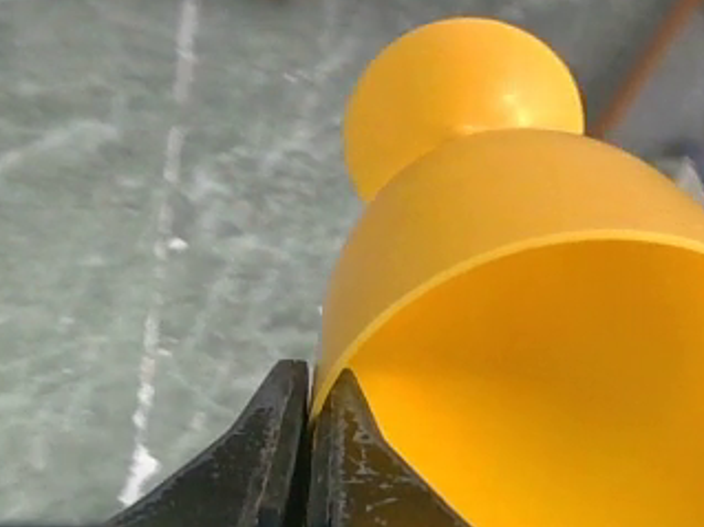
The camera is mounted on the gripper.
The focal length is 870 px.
farther from camera: the spot at pixel [36, 14] than the spot at pixel [672, 486]? (Y/N)
Y
Estimate the distance between the camera and the spot at pixel [376, 323]. Give it in millimeters. Tell me briefly.
Close to 119 mm.
Camera distance of the spot at pixel [641, 417]? Give it in millimeters. Tell me briefly.
Depth: 176 mm.
How do the spot at pixel [398, 265] and the spot at pixel [486, 446] compare, which is closer to the camera? Answer in a sentence.
Pretty sure it's the spot at pixel [398, 265].
How far does the spot at pixel [376, 323] sit from the spot at pixel [672, 486]? Give it in millimeters. Answer in a sentence.
I'd say 80 mm.
Say how far the spot at pixel [641, 417] is from the spot at pixel [486, 446]. Give it in millimeters. Answer in a sentence.
The distance is about 32 mm.
what depth is the spot at pixel [212, 82] at
Give it in millimeters. Answer in a sentence.
It's roughly 483 mm from the lens.
